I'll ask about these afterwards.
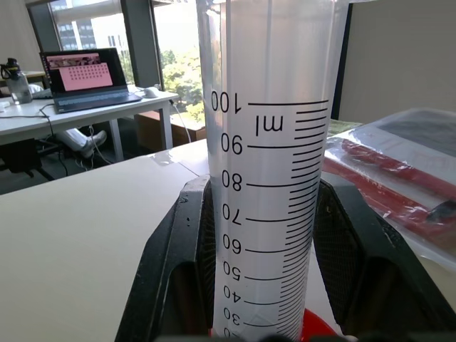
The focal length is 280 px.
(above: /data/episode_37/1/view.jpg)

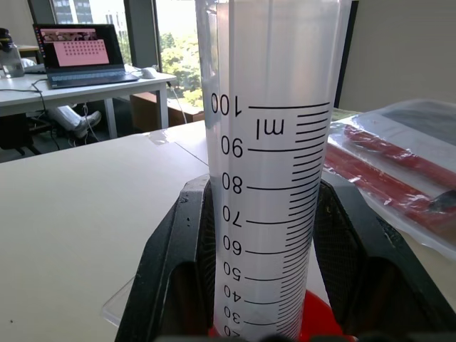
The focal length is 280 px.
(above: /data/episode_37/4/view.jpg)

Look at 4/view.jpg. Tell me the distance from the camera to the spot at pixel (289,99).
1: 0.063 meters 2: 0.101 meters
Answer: 1
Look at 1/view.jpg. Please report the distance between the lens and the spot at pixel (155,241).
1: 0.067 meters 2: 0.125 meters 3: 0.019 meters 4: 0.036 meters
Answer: 1
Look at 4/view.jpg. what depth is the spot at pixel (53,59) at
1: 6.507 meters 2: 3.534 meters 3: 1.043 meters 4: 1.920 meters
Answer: 3
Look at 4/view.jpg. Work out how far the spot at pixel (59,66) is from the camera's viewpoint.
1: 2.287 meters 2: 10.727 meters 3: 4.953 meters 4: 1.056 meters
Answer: 4
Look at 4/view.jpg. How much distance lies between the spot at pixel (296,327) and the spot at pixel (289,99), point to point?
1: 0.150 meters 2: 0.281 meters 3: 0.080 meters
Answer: 3
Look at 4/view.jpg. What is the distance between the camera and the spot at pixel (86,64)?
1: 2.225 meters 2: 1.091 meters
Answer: 2
